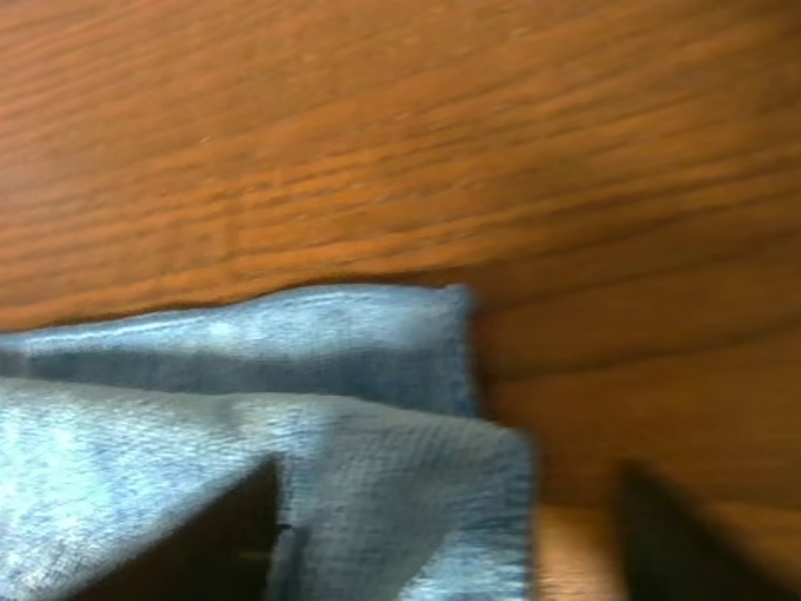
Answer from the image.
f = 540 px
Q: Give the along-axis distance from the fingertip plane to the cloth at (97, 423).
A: Still 48mm.
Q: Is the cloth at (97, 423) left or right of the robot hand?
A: I'd say left.
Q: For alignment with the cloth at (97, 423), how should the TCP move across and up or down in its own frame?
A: Shift 96mm to the left and 22mm down.
